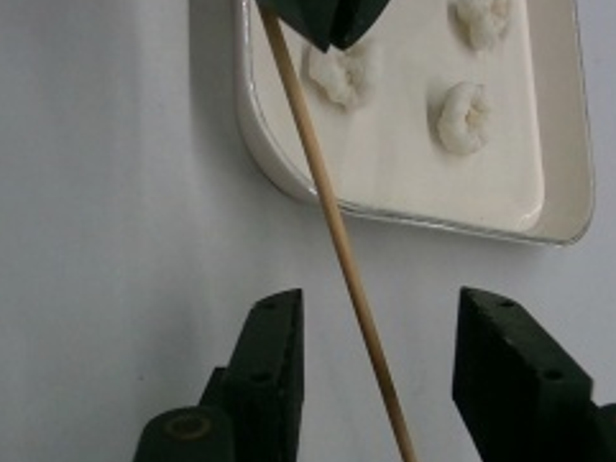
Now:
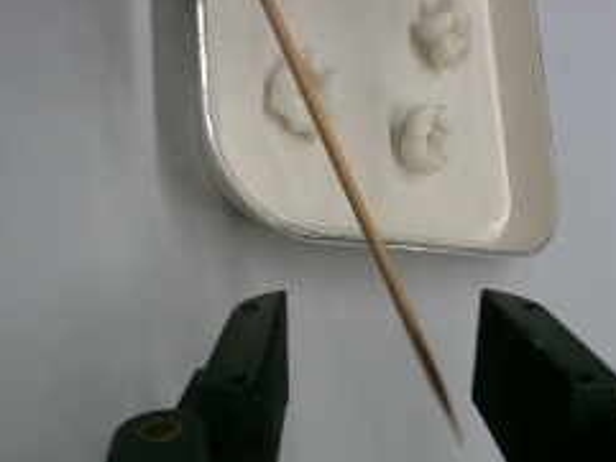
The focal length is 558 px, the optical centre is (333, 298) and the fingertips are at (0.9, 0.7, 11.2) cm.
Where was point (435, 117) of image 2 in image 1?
[475, 96]
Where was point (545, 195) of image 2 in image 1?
[581, 184]
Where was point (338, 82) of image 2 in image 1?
[380, 52]
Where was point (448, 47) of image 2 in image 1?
[488, 25]
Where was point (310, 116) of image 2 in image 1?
[350, 85]
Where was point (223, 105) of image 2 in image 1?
[262, 67]
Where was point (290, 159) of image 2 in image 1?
[326, 130]
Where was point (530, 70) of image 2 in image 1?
[568, 54]
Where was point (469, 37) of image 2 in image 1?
[508, 16]
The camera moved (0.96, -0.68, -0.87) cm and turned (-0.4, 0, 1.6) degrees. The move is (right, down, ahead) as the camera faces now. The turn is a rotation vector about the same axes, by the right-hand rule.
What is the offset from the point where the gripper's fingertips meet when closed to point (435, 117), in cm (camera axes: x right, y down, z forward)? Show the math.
Match in image 1: (475, 96)
Lens distortion: small
With the camera's turn undone = (475, 96) rotated by (0.4, 0, -1.6) degrees = (470, 88)
Shift in x = 470 - 435 = 35 px
Pixels from centre = 470 - 333 = 137 px
Depth = (focal length * move right - pixels from centre * move ahead) / shift = (558 * 0.96 - 137 * (-0.87)) / 35 = (535.68 - (-119.19)) / 35 = 654.87 / 35 = 18.7 cm
Right of the camera = (x - centre x) * depth / focal length = (435 - 333) * 18.7 / 558 = 3.4 cm
Down from the camera = (y - centre y) * depth / focal length = (117 - 298) * 18.7 / 558 = -6.1 cm
From the fingertips = (right, down, depth) - fingertips = (3.4, -6.1, 18.7) - (0.9, 0.7, 11.2) = (2.5, -6.8, 7.5) cm
Between the fingers? no
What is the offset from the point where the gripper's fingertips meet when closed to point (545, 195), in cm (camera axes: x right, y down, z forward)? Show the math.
Match in image 1: (581, 184)
Lens distortion: small
With the camera's turn undone = (581, 184) rotated by (0.4, 0, -1.6) degrees = (578, 173)
Shift in x = 578 - 545 = 33 px
Pixels from centre = 578 - 333 = 245 px
Depth = (focal length * move right - pixels from centre * move ahead) / shift = (558 * 0.96 - 245 * (-0.87)) / 33 = (535.68 - (-213.15)) / 33 = 748.83 / 33 = 22.7 cm
Right of the camera = (x - centre x) * depth / focal length = (545 - 333) * 22.7 / 558 = 8.6 cm
Down from the camera = (y - centre y) * depth / focal length = (195 - 298) * 22.7 / 558 = -4.2 cm
From the fingertips = (right, down, depth) - fingertips = (8.6, -4.2, 22.7) - (0.9, 0.7, 11.2) = (7.7, -4.9, 11.5) cm
Between the fingers? no
